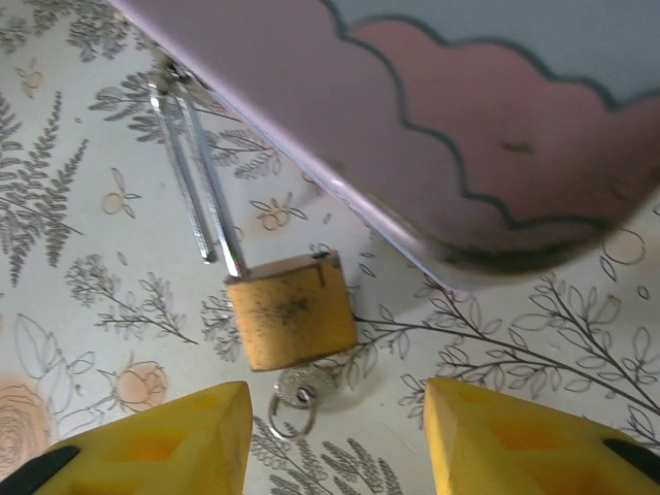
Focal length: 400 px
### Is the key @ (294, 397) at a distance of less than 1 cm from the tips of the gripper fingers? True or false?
false

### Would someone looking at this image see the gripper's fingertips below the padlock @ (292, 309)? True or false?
true

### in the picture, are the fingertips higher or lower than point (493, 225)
lower

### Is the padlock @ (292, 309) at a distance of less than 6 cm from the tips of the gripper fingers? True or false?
true

